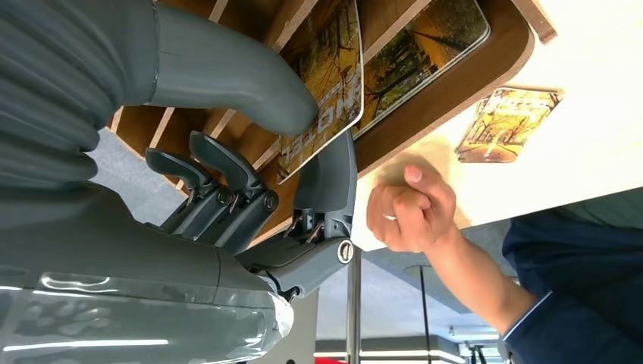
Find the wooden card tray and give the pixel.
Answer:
[471, 83]

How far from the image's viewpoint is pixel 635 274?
512 mm

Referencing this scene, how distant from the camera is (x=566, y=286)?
0.563 metres

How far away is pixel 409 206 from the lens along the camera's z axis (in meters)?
0.314
